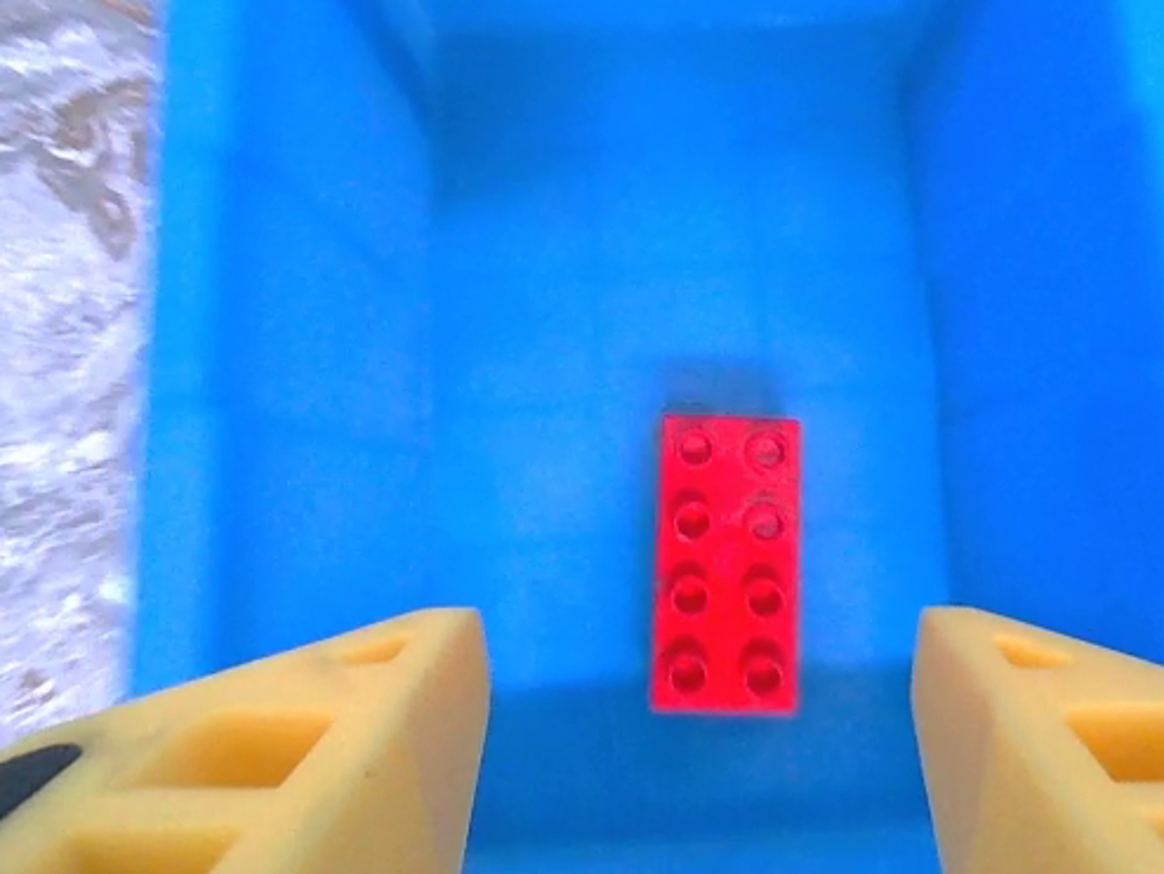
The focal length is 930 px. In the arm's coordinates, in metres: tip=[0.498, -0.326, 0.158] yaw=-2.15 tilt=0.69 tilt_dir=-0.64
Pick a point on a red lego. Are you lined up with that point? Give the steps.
Red lego: at (729, 564)
Spot straight below the gripper: (674, 597)
Gap right in the picture ≈ 0.012 m
Gap up in the picture ≈ 0.007 m
Picture right, in the arm's axes = (cos(yaw), sin(yaw)) = (cos(-2.15), sin(-2.15)) = (-0.547, -0.837)
Picture up, in the arm's axes = (-sin(yaw), cos(yaw)) = (0.837, -0.547)
Move = gap right × picture right + gap up × picture up = 0.012 × (-0.547, -0.837) + 0.007 × (0.837, -0.547) = (-0.001, -0.014) m
Target = tip + move = (0.498, -0.326) + (-0.001, -0.014) = (0.497, -0.340) m
Distance to move = √((-0.001)² + (-0.014)²) = 0.014 m
Lined up (within 0.02 m)? 0.014 < 0.02, so yes
